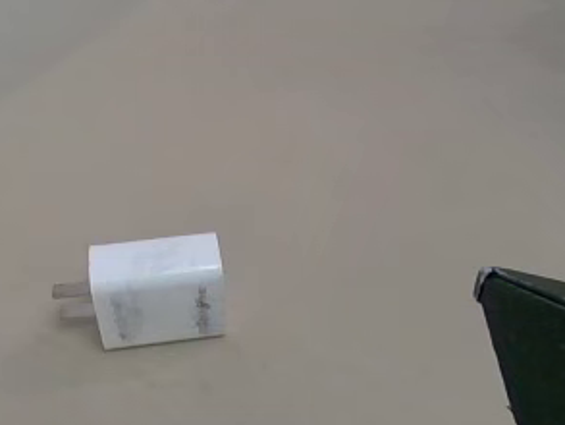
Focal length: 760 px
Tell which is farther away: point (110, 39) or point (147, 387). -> point (110, 39)
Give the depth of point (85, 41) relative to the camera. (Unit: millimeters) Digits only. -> 417
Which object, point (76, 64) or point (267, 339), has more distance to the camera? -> point (76, 64)
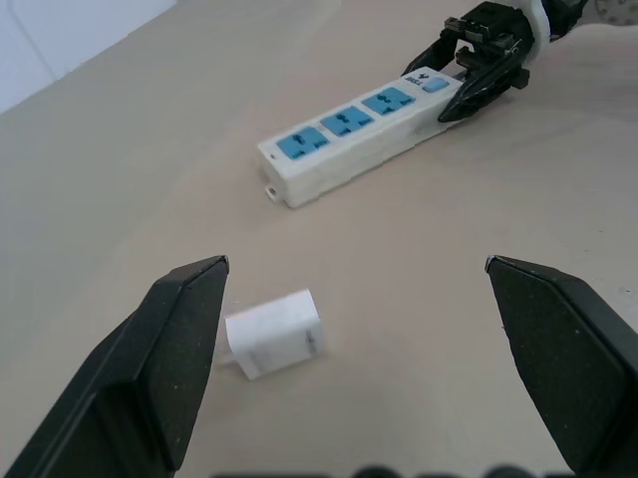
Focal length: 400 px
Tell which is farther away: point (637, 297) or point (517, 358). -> point (637, 297)
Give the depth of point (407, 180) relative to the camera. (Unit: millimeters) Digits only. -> 293
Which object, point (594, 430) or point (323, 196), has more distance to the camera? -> point (323, 196)
